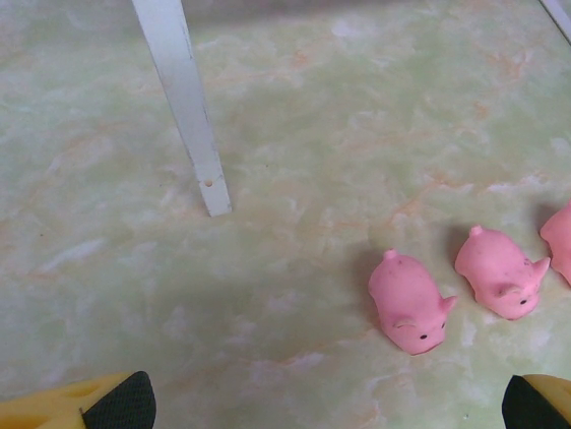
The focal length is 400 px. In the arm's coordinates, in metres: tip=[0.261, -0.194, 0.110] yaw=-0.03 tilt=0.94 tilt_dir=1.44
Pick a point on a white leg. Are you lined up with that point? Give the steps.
White leg: pixel (161, 17)
Spot straight below the gripper: (302, 394)
Error right in the image ≈ -0.049 m
Error up in the image ≈ 0.086 m
Image right, in the arm's axes = (cos(yaw), sin(yaw)) = (cos(-0.03), sin(-0.03)) = (1.000, -0.030)
Image up, in the arm's axes = (-sin(yaw), cos(yaw)) = (0.030, 1.000)
Move = error right * image right + error up * image up = -0.049 * (1.000, -0.030) + 0.086 * (0.030, 1.000) = (-0.046, 0.087) m
Target = tip + move = (0.261, -0.194) + (-0.046, 0.087) = (0.215, -0.107) m
Distance to move = sqrt((-0.046)^2 + 0.087^2) = 0.098 m
Lined up (within 0.02 m)? 0.098 >= 0.02, so no
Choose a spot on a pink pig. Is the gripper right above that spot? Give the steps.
Pink pig: pixel (411, 307)
Spot straight below the gripper: (302, 394)
Error right in the image ≈ 0.047 m
Error up in the image ≈ 0.036 m
Image right, in the arm's axes = (cos(yaw), sin(yaw)) = (cos(-0.03), sin(-0.03)) = (1.000, -0.030)
Image up, in the arm's axes = (-sin(yaw), cos(yaw)) = (0.030, 1.000)
Move = error right * image right + error up * image up = 0.047 * (1.000, -0.030) + 0.036 * (0.030, 1.000) = (0.048, 0.035) m
Target = tip + move = (0.261, -0.194) + (0.048, 0.035) = (0.309, -0.159) m
Distance to move = sqrt(0.048^2 + 0.035^2) = 0.059 m
Lined up (within 0.02 m)? 0.059 >= 0.02, so no
